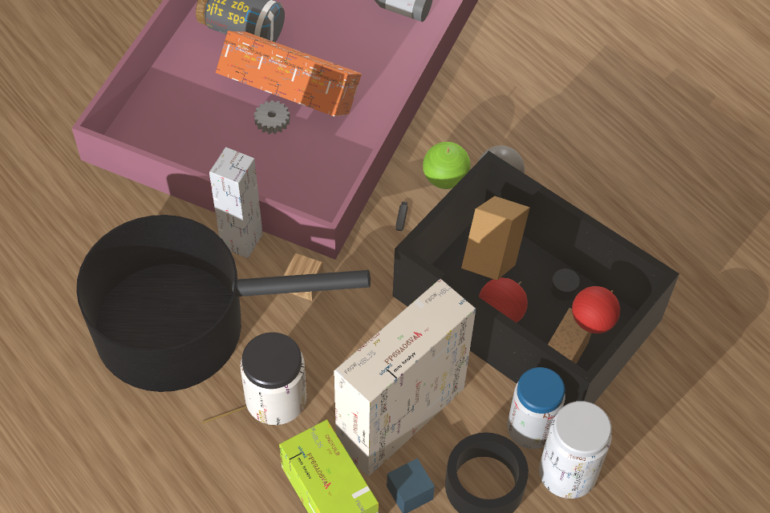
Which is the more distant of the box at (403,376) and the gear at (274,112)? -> Looks like the gear.
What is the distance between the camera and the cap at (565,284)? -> 1.82 meters from the camera.
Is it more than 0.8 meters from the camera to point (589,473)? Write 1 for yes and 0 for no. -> 1
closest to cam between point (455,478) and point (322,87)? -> Point (455,478) is closer to the camera.
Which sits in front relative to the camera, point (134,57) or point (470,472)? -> It looks like point (470,472) is nearer.
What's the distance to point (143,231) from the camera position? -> Close to 1.78 meters.
